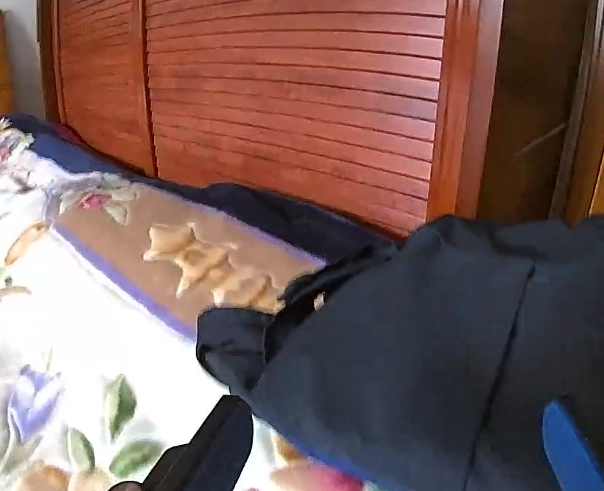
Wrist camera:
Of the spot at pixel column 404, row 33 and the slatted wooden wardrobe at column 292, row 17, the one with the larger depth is the slatted wooden wardrobe at column 292, row 17.
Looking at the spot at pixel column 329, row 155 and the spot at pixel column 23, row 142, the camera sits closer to the spot at pixel column 329, row 155.
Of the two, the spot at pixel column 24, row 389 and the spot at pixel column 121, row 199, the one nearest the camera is the spot at pixel column 24, row 389.
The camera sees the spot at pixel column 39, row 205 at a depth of 60.5cm.
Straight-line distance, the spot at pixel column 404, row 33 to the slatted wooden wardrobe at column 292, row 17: 16.9cm.
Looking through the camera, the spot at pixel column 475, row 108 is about 42.7cm away.
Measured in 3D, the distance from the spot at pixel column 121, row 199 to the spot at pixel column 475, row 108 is 46.1cm.
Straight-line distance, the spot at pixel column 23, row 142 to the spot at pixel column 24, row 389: 101.3cm.
